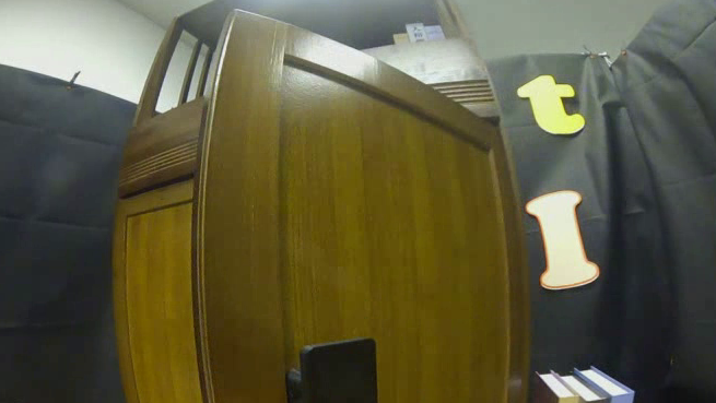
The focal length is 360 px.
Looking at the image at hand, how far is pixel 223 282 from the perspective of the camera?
0.474ft

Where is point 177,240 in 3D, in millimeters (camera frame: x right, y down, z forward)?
(-240, 48, 422)

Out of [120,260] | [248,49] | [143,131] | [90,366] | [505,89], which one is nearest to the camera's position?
[248,49]

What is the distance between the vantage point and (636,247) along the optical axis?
751 mm

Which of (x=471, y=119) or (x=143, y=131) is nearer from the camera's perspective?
(x=471, y=119)

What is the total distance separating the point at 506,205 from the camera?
328 mm

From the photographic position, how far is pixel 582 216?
865mm

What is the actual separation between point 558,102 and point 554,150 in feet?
0.77

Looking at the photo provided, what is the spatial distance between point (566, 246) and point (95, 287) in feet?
5.03

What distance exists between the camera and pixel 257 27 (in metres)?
0.20

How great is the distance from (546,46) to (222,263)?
1515 millimetres

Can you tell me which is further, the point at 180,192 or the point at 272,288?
the point at 180,192

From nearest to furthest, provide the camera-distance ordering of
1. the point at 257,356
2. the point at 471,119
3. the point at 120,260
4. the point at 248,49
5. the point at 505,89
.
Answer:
the point at 257,356 → the point at 248,49 → the point at 471,119 → the point at 120,260 → the point at 505,89

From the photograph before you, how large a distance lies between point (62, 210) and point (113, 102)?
661 mm

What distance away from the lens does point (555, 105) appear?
1047 millimetres

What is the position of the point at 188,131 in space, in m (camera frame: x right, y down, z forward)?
(-0.248, -0.132, 0.478)

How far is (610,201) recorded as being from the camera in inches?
32.80

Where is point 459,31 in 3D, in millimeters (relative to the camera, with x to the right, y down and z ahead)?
(136, -277, 420)

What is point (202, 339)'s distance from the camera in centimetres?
13.0

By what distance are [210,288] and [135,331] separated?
40.4 cm

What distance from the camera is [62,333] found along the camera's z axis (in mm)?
778

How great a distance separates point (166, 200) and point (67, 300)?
2.886 feet

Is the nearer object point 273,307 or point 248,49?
point 273,307
